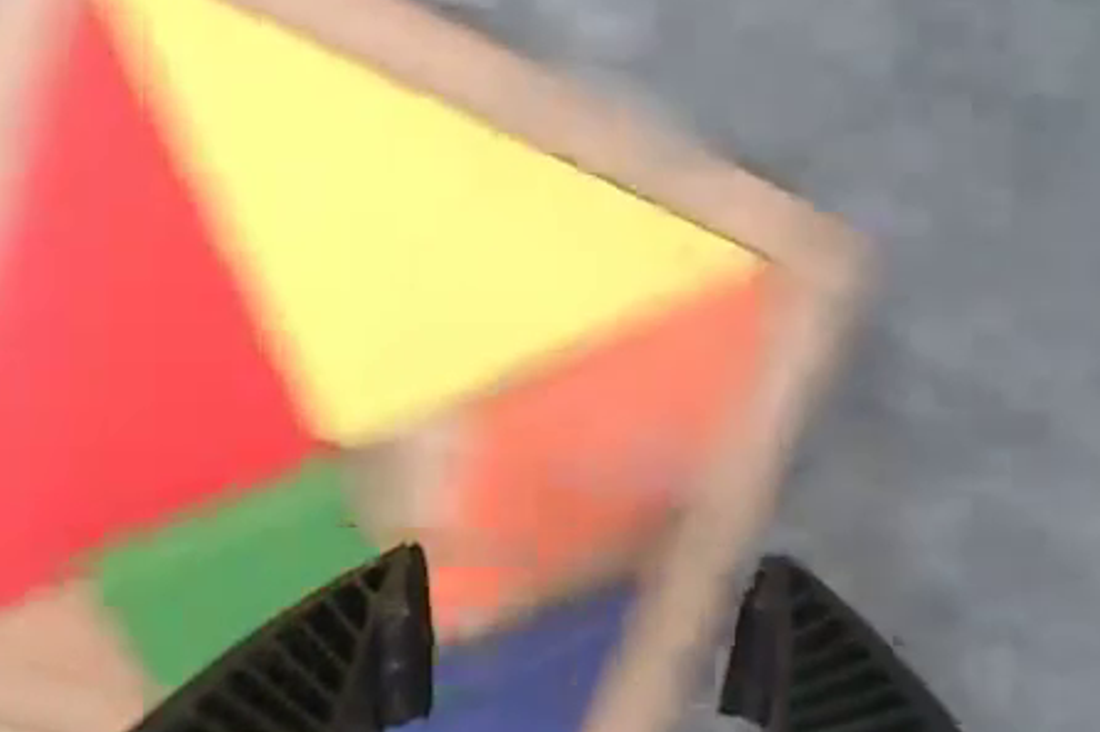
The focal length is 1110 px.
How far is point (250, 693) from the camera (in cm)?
10.6
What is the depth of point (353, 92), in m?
0.15
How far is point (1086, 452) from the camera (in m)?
0.19
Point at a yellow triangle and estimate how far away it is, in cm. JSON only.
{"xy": [418, 250], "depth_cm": 16.0}
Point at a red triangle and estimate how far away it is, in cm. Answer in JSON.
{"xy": [117, 395], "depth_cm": 15.5}
